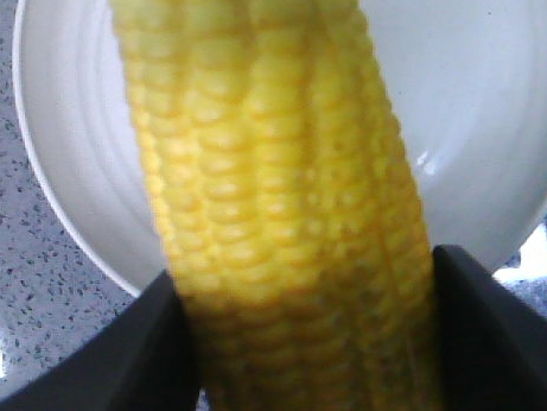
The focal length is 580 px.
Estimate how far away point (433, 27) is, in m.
0.21
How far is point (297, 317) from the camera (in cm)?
9.1
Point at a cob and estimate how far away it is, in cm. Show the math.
Pixel: (285, 198)
Edges: (149, 194), (401, 140)
Size in the image = √((401 - 149)² + (194 - 140)²) = 258 px
Real size ≈ 4.2 cm
Distance from the camera = focal length · real size / size in the image = 580 · 4.2 / 258 = 9.4 cm
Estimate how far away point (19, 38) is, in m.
0.21
